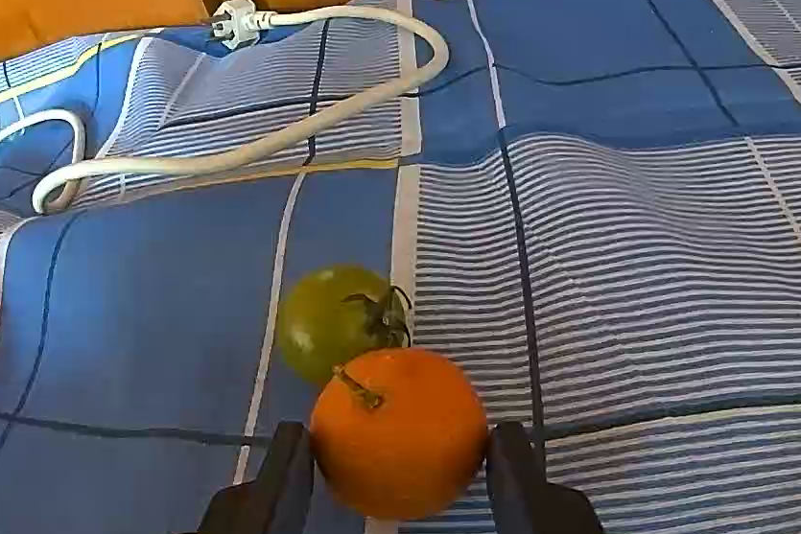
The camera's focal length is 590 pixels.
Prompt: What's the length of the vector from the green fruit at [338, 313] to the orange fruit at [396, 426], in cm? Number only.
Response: 3.9

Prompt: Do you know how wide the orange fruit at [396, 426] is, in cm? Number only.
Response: 3.5

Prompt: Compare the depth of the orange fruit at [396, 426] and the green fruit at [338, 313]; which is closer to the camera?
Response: orange fruit

